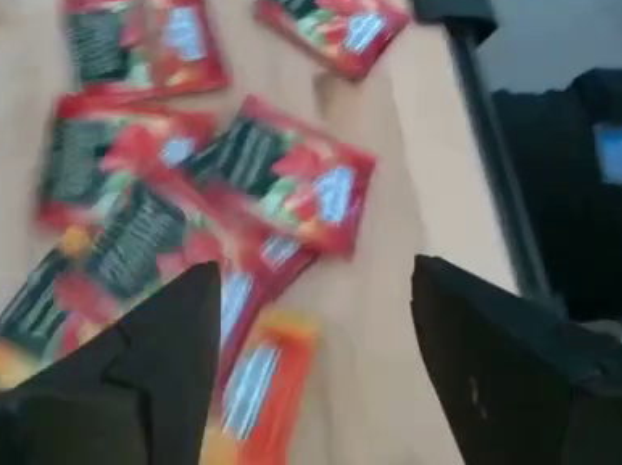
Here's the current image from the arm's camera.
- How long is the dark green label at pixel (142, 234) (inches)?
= 1.8
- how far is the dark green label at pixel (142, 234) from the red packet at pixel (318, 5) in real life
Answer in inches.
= 6.6
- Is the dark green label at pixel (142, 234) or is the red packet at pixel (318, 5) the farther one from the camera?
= red packet
